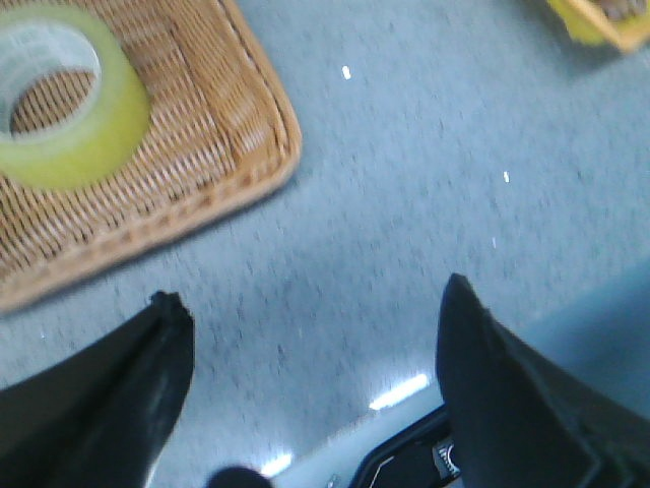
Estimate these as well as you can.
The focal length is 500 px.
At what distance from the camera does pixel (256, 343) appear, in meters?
0.314 m
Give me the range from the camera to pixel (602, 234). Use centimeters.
33.8 cm
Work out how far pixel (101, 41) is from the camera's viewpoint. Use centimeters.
30.3 cm
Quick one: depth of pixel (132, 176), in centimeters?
33.2 cm
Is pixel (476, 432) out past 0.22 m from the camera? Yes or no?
no
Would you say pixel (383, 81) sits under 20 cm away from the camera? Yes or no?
no
